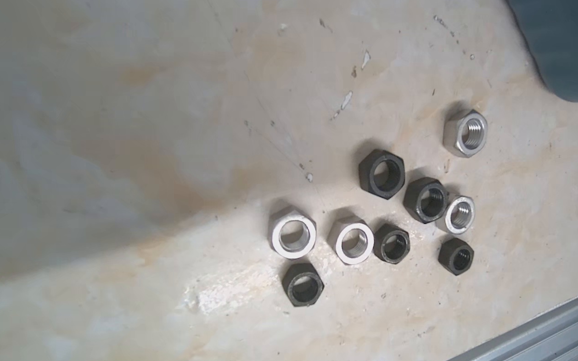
(1) Give me the depth of the spot at x=496, y=189. (in centimeters) Leave out the unit.
Solution: 19.6
(2) Find the depth of the spot at x=556, y=310. (in centimeters) Leave out the unit.
Solution: 23.1
(3) the depth at the spot at x=524, y=20 in centimeters? Leave out the unit.
Solution: 17.0
(4) Please tell me the depth of the spot at x=47, y=193 as seen from the camera. (in centimeters) Leave out the unit.
Solution: 15.1
(5) Can you tell how far the spot at x=208, y=330 is from the camera in centimeters? Leave out the unit.
Solution: 17.2
(6) How far from the camera would you say the spot at x=195, y=158 is in centimeters? Leave out the unit.
Solution: 15.9
